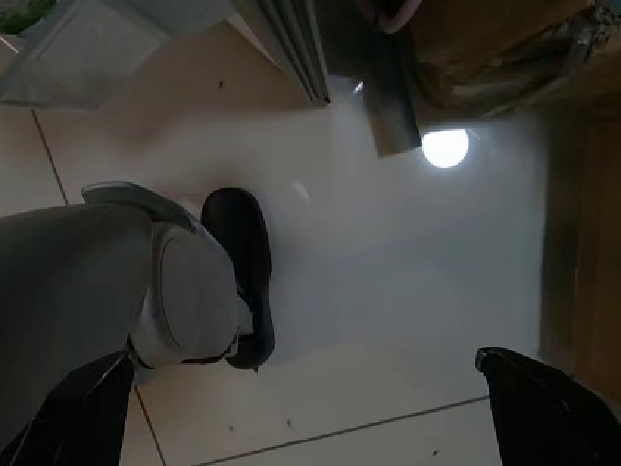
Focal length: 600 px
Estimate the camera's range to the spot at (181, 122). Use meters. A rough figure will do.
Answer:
about 0.61 m
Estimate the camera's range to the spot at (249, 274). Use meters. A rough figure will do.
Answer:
about 0.60 m
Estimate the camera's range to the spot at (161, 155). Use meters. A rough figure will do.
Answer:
about 0.61 m
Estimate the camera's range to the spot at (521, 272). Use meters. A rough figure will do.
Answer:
about 0.62 m
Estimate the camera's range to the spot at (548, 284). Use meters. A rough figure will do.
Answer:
about 0.62 m
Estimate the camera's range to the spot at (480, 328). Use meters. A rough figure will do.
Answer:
about 0.62 m
